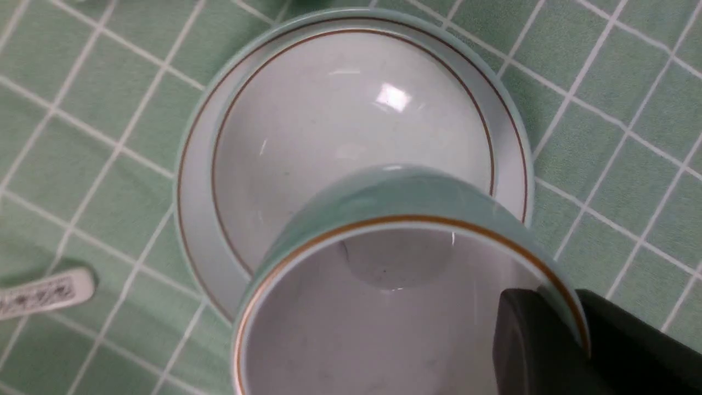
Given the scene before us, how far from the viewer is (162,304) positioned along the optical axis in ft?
0.88

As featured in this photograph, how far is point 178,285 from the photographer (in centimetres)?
26.6

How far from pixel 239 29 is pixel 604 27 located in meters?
0.20

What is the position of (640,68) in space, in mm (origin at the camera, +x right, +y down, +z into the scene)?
(158, -74, 273)

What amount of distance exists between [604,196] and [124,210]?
0.26 metres

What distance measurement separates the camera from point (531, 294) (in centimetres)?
11.4

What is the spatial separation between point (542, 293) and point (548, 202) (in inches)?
7.07

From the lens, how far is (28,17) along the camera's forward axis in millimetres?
258

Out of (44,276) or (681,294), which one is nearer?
(44,276)

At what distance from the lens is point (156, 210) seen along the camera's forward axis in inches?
10.41

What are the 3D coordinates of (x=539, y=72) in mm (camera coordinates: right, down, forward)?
(102, -72, 272)

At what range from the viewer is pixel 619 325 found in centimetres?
9.5

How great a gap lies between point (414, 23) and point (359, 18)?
0.03 metres

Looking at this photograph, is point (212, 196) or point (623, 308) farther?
point (623, 308)

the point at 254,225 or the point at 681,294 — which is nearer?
the point at 254,225

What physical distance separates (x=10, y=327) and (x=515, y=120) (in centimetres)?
28.7

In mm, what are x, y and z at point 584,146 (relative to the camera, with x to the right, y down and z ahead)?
(128, -31, 274)

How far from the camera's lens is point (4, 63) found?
0.26 meters

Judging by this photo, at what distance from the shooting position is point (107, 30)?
0.855ft

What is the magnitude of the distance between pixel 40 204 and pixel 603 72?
1.015 ft

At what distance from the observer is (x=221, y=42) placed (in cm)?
26.3
